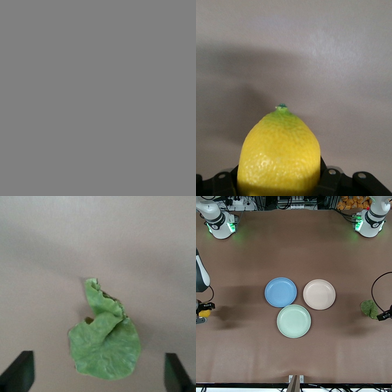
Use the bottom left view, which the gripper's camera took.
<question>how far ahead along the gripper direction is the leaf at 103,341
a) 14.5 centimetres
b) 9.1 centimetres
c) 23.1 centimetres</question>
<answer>a) 14.5 centimetres</answer>
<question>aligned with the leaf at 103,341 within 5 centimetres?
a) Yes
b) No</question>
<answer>a) Yes</answer>
